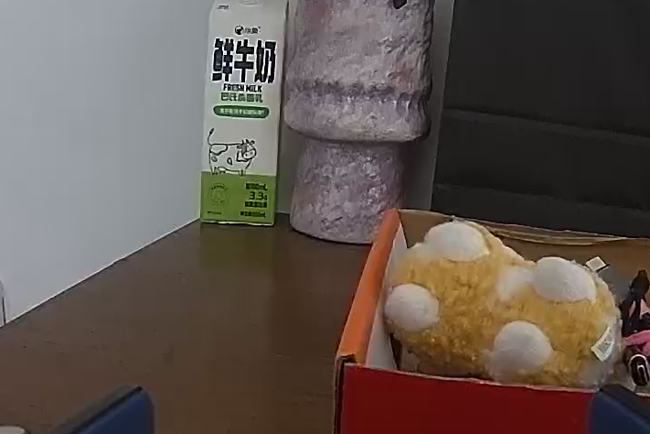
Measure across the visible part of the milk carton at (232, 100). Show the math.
Actual span ≈ 7.0 cm
Edges: (205, 99), (280, 103)
Span in the image = √((280 − 205)² + (103 − 99)²) = 75 px
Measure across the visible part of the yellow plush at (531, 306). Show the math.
Actual span ≈ 9.2 cm
Edges: (387, 291), (618, 316)
Span in the image = √((618 − 387)² + (316 − 291)²) = 232 px
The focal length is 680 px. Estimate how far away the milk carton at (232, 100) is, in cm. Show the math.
Depth = focal length × actual span ÷ span in the image = 680 × 7.0 ÷ 75 = 63.5 cm
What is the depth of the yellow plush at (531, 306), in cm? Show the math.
Depth = focal length × actual span ÷ span in the image = 680 × 9.2 ÷ 232 = 27.0 cm
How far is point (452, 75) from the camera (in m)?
0.561
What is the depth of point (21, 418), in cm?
27.6
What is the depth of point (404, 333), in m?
0.272
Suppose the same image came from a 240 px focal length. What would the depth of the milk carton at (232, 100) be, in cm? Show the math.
Depth = focal length × actual span ÷ span in the image = 240 × 7.0 ÷ 75 = 22.4 cm
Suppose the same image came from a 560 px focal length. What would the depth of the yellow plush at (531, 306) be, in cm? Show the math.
Depth = focal length × actual span ÷ span in the image = 560 × 9.2 ÷ 232 = 22.2 cm
